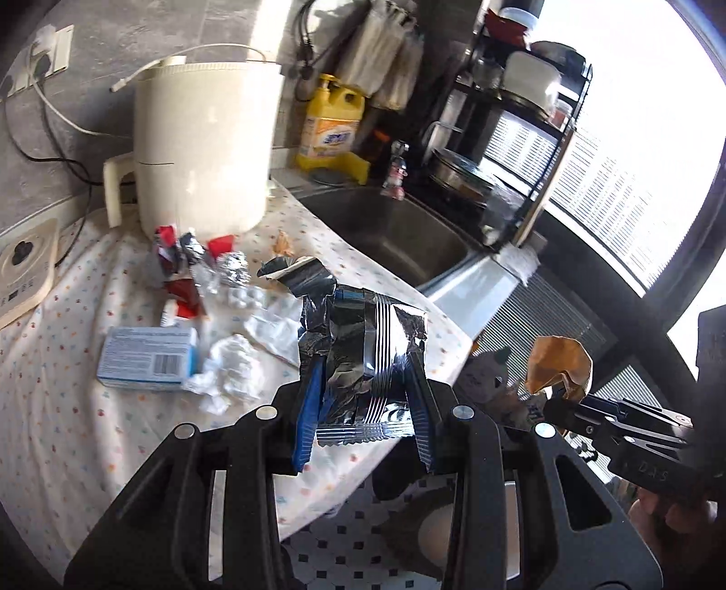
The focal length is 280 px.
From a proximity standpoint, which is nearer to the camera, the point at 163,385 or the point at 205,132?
the point at 163,385

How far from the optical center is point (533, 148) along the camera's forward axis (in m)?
0.635

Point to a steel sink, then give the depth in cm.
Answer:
(399, 236), 69.7 cm

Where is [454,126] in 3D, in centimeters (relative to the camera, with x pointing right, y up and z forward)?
(27.5, 49.0, 69.8)

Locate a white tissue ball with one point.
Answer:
[231, 368]

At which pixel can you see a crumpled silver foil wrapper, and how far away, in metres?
(363,348), 0.114 metres

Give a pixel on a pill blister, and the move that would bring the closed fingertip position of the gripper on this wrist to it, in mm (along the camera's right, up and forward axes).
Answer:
(244, 296), offset (-129, 28, 158)

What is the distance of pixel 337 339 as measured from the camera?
11.8cm

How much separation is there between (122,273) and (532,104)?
0.809 metres

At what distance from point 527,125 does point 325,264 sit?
68.3 cm

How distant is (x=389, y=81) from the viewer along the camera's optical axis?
55.6 cm

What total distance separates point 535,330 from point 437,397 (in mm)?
897

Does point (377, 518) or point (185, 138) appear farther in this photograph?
point (377, 518)

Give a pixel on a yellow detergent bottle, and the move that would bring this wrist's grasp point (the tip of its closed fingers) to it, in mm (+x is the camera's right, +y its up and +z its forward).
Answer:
(332,122), offset (-67, 418, 421)

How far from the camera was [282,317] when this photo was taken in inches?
11.99

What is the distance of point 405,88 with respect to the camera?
57.7 cm

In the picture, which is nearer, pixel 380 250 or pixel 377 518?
pixel 380 250

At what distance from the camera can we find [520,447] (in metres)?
0.062

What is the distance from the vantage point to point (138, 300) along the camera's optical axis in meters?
0.256

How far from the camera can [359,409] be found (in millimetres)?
112

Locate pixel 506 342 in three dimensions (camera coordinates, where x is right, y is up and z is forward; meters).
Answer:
(0.509, -0.182, 0.880)

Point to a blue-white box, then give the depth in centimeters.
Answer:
(149, 358), 19.6 centimeters

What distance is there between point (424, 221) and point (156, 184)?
56.1cm
